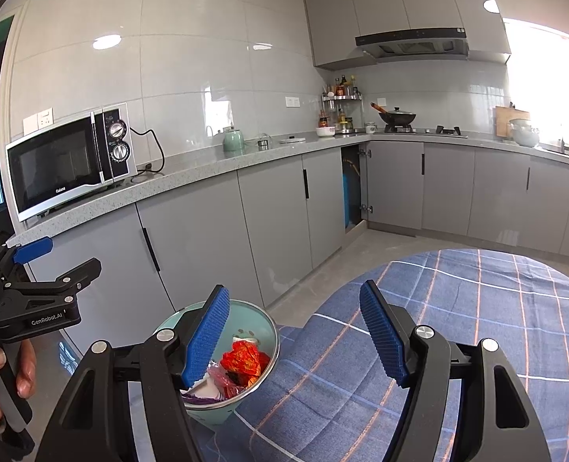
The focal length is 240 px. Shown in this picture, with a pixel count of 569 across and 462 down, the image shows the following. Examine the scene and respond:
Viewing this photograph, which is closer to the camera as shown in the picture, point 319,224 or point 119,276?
point 119,276

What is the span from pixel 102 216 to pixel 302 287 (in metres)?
1.096

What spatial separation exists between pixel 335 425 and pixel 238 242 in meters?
0.820

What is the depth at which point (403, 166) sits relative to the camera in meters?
1.580

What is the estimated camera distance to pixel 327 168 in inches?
52.02

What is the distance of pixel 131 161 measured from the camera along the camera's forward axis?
2.195 feet

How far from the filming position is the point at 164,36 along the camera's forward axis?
930mm

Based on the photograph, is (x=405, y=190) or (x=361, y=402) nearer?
(x=361, y=402)

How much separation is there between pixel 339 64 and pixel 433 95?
91.5cm

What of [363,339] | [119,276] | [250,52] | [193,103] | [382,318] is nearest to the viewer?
[382,318]

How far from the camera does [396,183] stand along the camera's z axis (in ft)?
5.476

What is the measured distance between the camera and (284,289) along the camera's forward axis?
1.239 metres

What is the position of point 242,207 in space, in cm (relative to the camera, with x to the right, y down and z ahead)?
(-16.2, -9.1, 92.7)

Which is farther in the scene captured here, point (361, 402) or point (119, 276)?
point (119, 276)

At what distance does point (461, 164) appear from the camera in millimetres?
1284

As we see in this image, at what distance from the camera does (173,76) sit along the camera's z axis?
3.503 ft

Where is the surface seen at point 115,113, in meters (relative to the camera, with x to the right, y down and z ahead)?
(-0.551, -0.375, 0.580)

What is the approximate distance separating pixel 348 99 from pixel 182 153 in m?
1.722

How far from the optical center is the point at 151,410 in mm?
42

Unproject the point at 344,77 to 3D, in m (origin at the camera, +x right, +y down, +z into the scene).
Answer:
(0.577, -1.505, 1.994)

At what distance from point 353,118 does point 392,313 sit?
2494 mm

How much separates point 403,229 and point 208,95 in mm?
1700

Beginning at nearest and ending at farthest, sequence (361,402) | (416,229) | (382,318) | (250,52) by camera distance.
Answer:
1. (382,318)
2. (361,402)
3. (250,52)
4. (416,229)
